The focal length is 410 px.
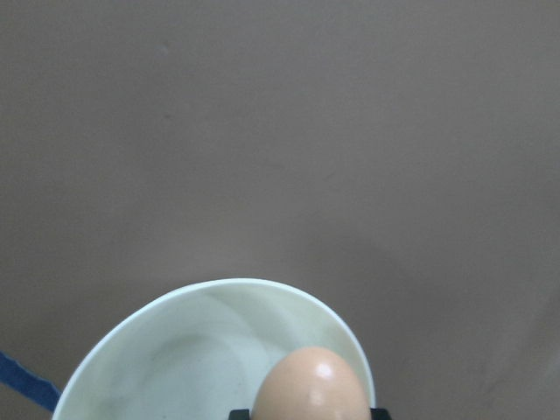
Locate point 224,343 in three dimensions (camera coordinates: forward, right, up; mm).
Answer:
(197, -27, -63)

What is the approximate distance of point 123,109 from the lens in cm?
17.5

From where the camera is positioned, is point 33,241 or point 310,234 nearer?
point 33,241

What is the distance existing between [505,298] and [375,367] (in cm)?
9.6

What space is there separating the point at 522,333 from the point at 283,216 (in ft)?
0.60

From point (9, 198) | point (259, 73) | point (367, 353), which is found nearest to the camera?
point (9, 198)

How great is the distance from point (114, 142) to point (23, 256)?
2.37 inches

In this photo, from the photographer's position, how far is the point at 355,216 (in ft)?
0.70

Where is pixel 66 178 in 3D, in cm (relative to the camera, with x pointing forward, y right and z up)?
(17.0, -9.0, 1.4)

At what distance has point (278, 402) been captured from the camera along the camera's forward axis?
147 mm

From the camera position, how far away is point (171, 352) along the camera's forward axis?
0.19 meters

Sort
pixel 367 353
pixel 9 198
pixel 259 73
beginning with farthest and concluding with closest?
pixel 367 353
pixel 259 73
pixel 9 198

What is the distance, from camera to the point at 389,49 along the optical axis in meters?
0.21

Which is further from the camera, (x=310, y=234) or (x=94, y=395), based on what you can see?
(x=310, y=234)

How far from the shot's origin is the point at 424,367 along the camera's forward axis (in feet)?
0.78

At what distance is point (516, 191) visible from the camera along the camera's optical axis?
249 millimetres

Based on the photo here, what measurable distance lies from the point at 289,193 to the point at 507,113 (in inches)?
5.75

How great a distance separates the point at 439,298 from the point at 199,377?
14.1 cm

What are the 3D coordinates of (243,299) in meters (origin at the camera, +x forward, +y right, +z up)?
(0.195, -0.018, -0.042)

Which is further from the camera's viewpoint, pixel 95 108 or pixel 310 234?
pixel 310 234

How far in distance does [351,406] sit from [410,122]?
0.15 m

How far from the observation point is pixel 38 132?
0.17 m

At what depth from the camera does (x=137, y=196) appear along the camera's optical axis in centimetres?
18.0
